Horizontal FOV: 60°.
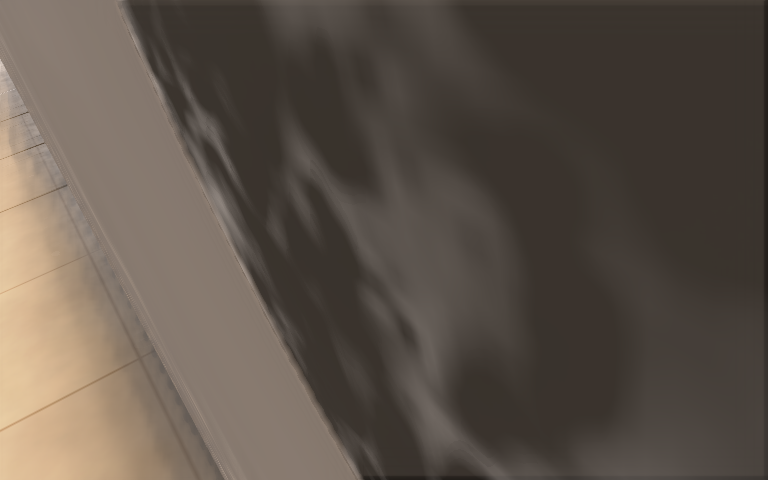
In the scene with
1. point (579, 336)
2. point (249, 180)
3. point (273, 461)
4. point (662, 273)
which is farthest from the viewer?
point (249, 180)

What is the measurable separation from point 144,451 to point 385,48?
641mm

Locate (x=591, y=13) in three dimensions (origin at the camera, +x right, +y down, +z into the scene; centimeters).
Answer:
(2.2, -2.4, 6.9)

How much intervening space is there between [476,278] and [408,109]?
0.105 ft

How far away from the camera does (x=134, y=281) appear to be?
14.1 cm

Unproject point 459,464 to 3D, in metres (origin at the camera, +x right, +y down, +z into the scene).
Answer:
(0.020, 0.059, 0.173)

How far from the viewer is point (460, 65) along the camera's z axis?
93 millimetres

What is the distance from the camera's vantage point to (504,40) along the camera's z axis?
0.083 metres

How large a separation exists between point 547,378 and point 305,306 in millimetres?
142

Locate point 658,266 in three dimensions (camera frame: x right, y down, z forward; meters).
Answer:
(0.032, 0.003, 0.078)

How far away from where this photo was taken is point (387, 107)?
11.8 cm

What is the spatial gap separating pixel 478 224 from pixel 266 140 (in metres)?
0.099

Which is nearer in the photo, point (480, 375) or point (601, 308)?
point (601, 308)

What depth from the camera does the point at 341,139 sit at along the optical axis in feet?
0.468

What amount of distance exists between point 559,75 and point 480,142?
0.022 metres

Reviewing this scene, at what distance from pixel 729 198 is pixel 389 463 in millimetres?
198

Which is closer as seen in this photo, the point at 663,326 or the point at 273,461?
the point at 273,461

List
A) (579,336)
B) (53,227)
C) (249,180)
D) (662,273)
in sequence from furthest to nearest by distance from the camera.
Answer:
(53,227) > (249,180) > (579,336) > (662,273)

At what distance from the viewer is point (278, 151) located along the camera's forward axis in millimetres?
185

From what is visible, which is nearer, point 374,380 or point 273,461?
point 273,461

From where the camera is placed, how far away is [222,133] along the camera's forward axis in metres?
0.232

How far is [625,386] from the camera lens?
94 millimetres

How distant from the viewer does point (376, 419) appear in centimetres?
22.8
